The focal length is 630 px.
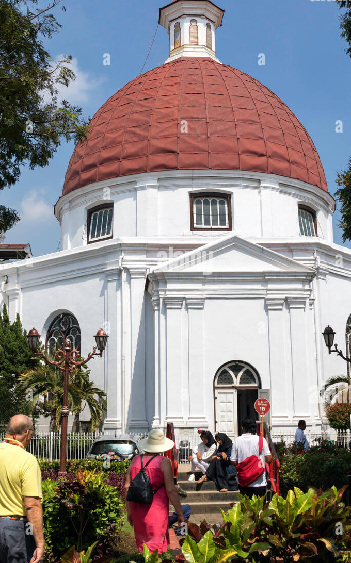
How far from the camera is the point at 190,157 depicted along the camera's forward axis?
963 inches

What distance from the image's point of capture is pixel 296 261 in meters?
21.3

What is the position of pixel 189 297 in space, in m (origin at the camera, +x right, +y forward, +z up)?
(0.43, 20.04, -0.50)

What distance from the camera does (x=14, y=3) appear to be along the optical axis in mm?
9898

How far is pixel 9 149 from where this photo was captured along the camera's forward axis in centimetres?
1072

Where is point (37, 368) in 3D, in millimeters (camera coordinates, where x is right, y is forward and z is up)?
(-4593, 21257, -2904)

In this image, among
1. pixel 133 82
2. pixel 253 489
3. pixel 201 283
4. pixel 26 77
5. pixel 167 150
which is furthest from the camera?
pixel 133 82

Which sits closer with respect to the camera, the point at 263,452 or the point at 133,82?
the point at 263,452

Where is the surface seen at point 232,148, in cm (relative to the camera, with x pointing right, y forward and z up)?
(222, 2488, 523)

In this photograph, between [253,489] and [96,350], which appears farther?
[96,350]

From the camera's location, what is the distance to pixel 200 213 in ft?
80.4

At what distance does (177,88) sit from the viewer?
26719 millimetres

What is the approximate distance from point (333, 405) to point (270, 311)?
13.4 feet

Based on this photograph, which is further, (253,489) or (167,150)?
(167,150)

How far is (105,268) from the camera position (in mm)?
23794

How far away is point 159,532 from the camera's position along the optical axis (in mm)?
5682

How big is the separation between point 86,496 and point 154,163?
18011mm

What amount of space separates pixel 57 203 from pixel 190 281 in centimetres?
1083

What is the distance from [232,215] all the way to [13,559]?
20.5m

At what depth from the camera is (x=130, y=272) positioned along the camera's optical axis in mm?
23295

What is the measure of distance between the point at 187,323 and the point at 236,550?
15.6 m

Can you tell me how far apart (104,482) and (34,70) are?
654 cm

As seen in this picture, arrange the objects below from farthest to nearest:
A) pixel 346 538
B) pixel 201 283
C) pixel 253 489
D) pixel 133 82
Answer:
pixel 133 82, pixel 201 283, pixel 253 489, pixel 346 538
